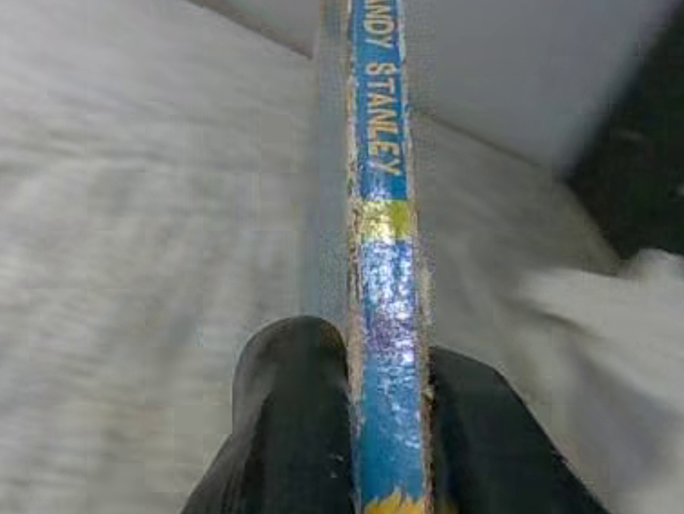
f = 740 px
> How far does the camera sit from the surface at (48, 422)?
A) 15 inches B) 29 inches
A) 15 inches
> What's the length of the vector from the book at (376, 227) to the surface at (55, 424)?
A) 14 inches B) 10 inches C) 7 inches D) 20 inches
A) 14 inches
> As seen in the photo, which lies farther from the camera: the surface at (327, 454) or the surface at (171, 160)?
A) the surface at (171, 160) B) the surface at (327, 454)
A) the surface at (171, 160)
> From the camera, how far is the book at (376, 227)?
A) 2 inches B) 3 inches
B) 3 inches
> Can you tell me whether the surface at (269, 244) or the surface at (55, 424) is closer to the camera?
A) the surface at (55, 424) B) the surface at (269, 244)
A) the surface at (55, 424)
